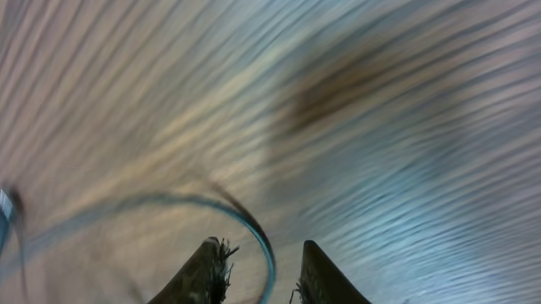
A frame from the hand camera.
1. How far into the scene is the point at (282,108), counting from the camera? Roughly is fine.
Depth: 5 in.
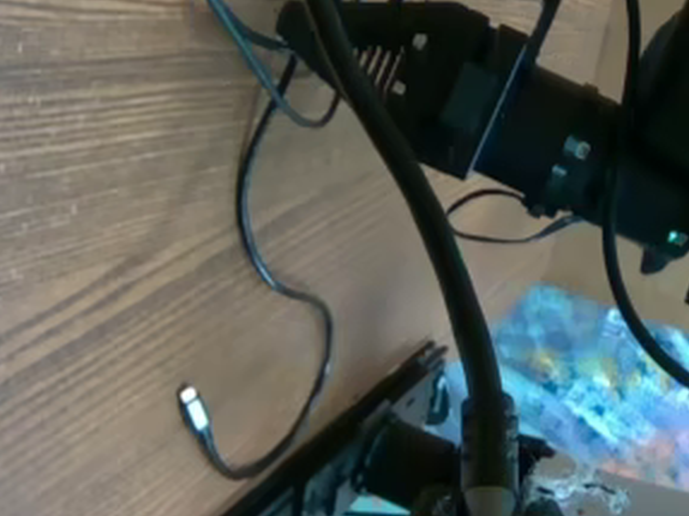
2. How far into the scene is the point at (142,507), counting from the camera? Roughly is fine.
Depth: 18 in.
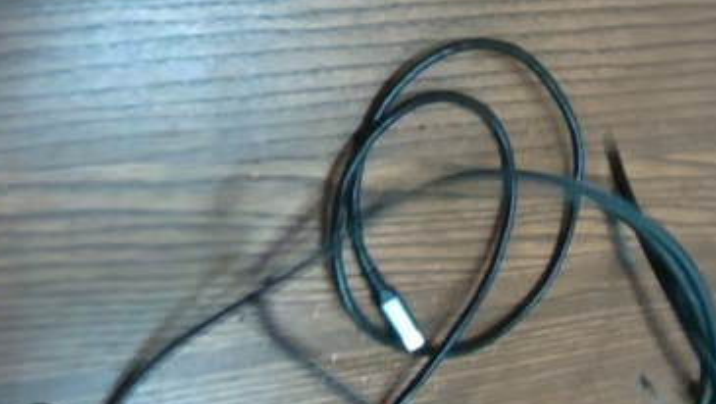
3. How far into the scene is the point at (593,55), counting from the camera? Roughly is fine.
Depth: 12 in.
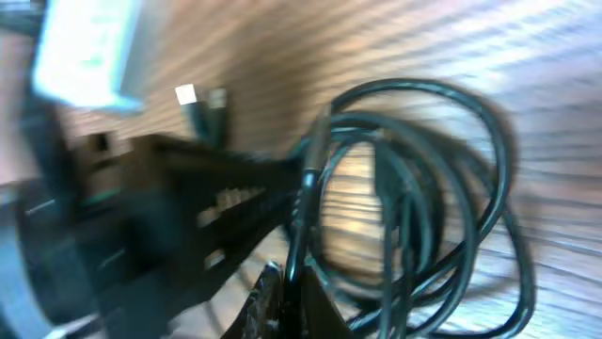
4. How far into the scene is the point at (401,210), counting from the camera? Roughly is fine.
Depth: 5 in.
